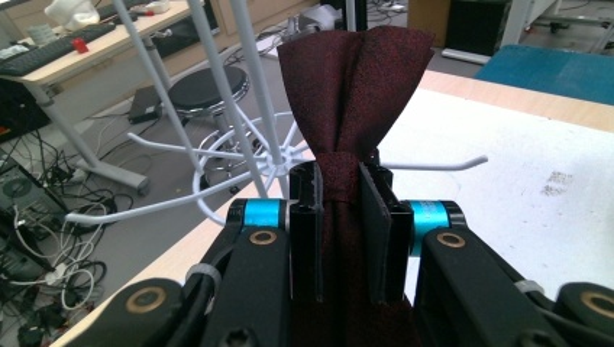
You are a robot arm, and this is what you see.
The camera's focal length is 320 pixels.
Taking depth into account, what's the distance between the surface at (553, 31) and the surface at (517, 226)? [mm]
Around 2545 millimetres.
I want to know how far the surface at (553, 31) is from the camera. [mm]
Around 2157 millimetres.
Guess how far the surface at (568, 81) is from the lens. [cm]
Around 130.9 centimetres.
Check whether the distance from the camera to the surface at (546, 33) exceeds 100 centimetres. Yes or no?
Yes.
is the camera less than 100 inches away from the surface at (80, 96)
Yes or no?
Yes.
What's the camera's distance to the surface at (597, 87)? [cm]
Around 124.6 centimetres.
